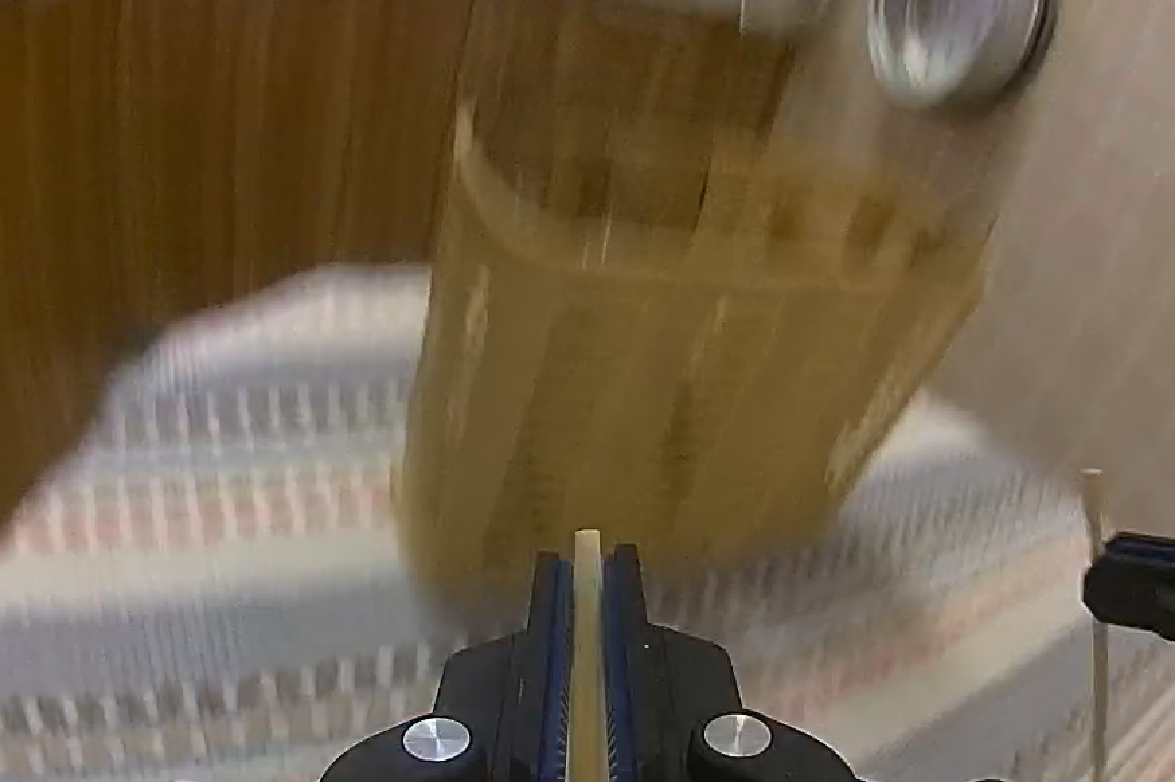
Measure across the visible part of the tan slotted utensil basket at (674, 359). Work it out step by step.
Actual span ≈ 15.9 cm
Edges: (659, 564), (730, 141)
Apparent span = √((730 − 659)² + (564 − 141)²) = 429 px
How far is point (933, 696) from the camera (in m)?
0.299
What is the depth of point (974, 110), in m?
0.840
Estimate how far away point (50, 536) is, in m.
0.240
